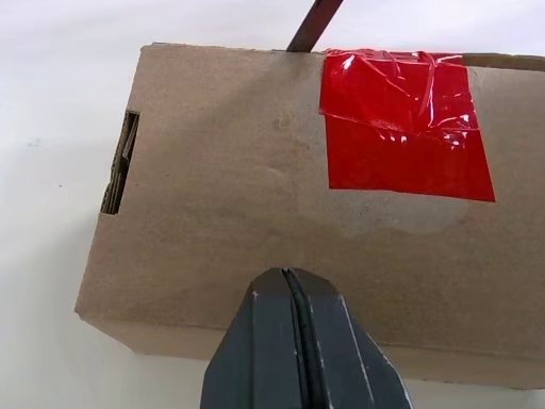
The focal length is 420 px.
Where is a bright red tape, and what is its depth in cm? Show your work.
Pixel: (402, 133)
Opposite edges: (326, 121), (478, 127)
Size in pixels = √((478 - 326)² + (127 - 121)²) = 152 px
Physical size ≈ 4.2 cm
Distance from the camera = focal length · physical size / size in pixels = 420 · 4.2 / 152 = 11.6 cm
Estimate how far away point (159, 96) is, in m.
0.120
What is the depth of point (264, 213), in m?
0.104
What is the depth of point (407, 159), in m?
0.110
